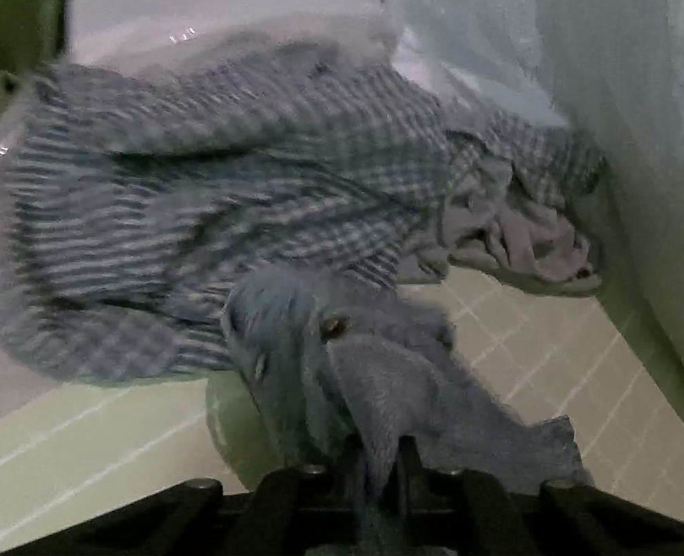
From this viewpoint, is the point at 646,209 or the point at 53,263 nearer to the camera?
the point at 53,263

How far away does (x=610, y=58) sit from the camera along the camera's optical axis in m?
0.40

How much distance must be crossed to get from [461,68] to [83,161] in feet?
1.49

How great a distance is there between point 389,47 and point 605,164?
0.31m

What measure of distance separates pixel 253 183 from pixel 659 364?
43.3 centimetres

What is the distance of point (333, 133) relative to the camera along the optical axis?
34.4cm

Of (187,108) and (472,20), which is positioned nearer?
(187,108)

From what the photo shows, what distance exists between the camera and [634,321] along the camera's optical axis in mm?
485

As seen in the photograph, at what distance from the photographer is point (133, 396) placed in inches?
11.48

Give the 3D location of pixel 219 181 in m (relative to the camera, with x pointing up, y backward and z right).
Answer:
(0.068, -0.347, -0.086)

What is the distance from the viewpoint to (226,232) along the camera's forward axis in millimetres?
342

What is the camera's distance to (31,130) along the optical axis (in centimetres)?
32.5

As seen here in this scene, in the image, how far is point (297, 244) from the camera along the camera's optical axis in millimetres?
368

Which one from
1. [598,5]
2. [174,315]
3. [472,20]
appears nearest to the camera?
[174,315]

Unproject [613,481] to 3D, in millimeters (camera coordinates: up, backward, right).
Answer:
(-162, -350, 219)

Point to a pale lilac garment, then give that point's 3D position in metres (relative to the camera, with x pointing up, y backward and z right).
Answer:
(532, 246), at (0.032, -0.465, 0.180)

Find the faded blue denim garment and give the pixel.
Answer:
(381,376)

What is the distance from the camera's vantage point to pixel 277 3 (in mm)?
498

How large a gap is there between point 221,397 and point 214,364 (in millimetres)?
21

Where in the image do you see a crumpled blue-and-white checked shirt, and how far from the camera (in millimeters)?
(217, 198), 327 millimeters

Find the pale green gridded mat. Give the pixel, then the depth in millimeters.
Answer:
[39,465], 245 millimeters
